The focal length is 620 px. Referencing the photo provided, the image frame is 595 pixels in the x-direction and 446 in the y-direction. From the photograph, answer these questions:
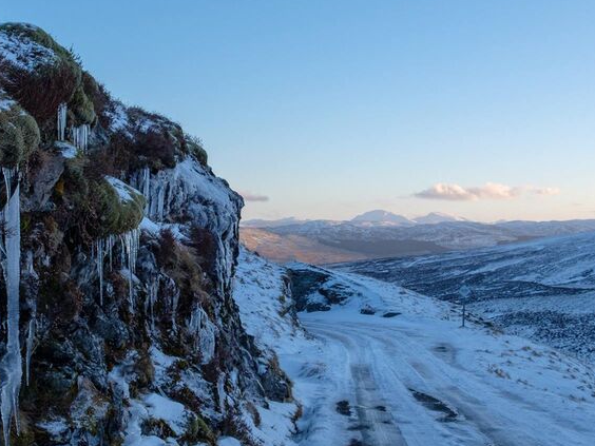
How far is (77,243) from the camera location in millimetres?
10245

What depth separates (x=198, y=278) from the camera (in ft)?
50.2

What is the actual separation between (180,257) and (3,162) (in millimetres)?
7345

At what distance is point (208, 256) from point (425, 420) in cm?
807

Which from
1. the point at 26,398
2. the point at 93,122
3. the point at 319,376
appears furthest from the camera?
the point at 319,376

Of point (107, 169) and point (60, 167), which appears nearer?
point (60, 167)

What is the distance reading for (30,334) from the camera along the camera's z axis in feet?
27.9

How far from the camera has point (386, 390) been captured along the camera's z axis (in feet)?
75.9

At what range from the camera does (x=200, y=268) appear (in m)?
16.9

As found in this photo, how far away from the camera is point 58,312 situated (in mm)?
9373

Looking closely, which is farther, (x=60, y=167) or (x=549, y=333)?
(x=549, y=333)

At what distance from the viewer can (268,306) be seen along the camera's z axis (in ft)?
123

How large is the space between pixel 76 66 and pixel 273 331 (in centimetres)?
2285

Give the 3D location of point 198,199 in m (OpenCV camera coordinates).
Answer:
(-3.19, -0.74, 19.82)

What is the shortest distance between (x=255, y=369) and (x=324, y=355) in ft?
38.4

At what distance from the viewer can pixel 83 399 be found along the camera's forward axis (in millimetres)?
8620

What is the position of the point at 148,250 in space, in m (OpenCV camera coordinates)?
(-3.25, 0.60, 13.33)

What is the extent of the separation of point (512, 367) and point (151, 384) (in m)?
22.5

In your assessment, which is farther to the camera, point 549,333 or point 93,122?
point 549,333

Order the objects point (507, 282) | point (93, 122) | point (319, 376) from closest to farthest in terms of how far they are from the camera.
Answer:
1. point (93, 122)
2. point (319, 376)
3. point (507, 282)

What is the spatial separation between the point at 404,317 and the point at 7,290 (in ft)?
141

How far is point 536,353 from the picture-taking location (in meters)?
34.4

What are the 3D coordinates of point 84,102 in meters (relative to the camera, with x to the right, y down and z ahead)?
(-4.15, -2.34, 11.93)
